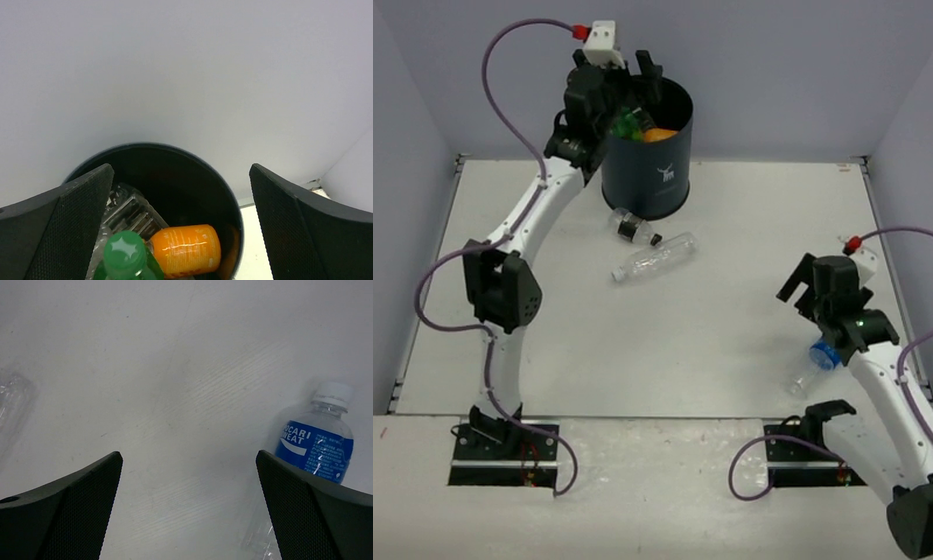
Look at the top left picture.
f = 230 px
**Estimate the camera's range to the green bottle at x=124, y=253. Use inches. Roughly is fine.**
6 inches.

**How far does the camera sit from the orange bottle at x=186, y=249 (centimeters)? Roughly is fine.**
About 27 centimeters from the camera.

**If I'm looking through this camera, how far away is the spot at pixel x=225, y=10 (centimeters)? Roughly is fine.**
It's 27 centimeters away.

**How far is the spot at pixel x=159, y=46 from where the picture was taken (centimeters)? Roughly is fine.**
Approximately 27 centimeters.

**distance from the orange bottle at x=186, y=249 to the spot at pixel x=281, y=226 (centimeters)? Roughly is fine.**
Looks like 20 centimeters.

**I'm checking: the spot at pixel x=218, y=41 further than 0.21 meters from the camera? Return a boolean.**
true

